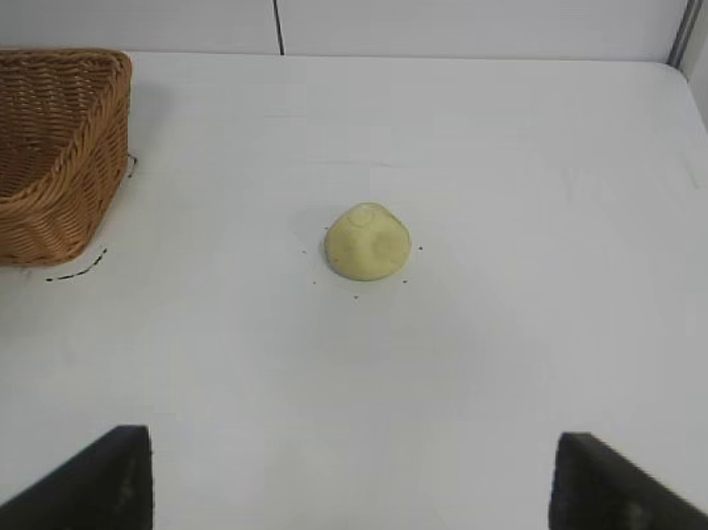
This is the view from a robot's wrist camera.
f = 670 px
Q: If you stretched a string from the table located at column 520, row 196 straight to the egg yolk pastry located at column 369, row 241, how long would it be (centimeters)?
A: 15.3 centimeters.
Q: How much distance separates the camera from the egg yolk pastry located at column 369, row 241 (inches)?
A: 18.4 inches.
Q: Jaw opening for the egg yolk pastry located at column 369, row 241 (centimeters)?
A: 5.7 centimeters.
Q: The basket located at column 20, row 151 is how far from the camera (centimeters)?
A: 58.7 centimeters.
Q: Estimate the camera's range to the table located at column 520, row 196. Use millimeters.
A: 546 millimeters.
